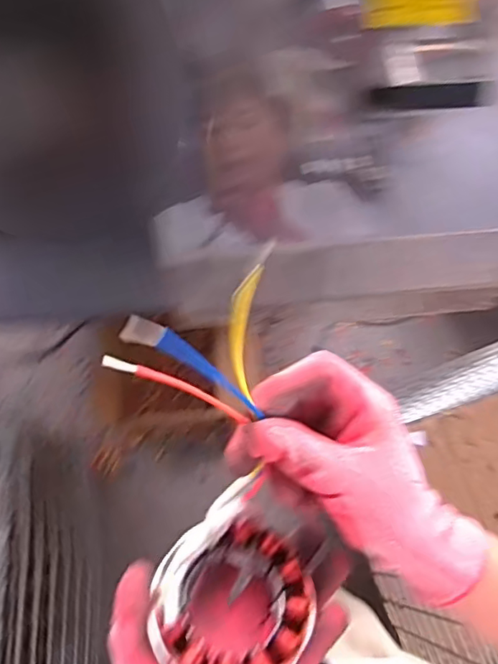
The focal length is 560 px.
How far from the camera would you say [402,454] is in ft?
0.964

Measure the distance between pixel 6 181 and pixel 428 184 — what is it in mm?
536

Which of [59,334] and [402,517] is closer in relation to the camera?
[402,517]

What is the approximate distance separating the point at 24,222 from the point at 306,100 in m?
0.394

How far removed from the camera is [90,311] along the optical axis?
30.93 inches

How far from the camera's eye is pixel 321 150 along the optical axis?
0.752 m

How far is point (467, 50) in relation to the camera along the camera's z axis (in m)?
0.674

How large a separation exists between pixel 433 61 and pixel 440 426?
2.658 feet

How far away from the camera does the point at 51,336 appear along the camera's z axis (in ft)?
4.622

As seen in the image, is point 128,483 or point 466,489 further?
point 128,483

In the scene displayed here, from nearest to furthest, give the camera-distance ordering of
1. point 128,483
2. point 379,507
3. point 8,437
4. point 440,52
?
1. point 379,507
2. point 440,52
3. point 8,437
4. point 128,483

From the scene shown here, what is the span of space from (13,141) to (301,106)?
36.2 centimetres

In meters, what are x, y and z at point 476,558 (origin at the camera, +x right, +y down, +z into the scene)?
(0.120, 0.119, 0.297)

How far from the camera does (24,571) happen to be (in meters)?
0.901

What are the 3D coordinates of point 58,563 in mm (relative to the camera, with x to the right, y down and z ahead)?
(-320, 389, 980)

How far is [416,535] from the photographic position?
28.5 cm

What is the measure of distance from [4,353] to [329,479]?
125.5 centimetres

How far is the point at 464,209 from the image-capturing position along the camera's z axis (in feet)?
2.332

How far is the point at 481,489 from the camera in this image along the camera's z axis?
1189 millimetres

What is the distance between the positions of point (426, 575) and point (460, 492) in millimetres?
983

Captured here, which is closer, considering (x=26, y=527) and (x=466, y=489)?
(x=26, y=527)

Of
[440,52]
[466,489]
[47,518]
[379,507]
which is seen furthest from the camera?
[466,489]

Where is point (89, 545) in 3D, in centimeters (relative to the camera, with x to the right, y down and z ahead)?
(-30.3, 40.6, 110.3)
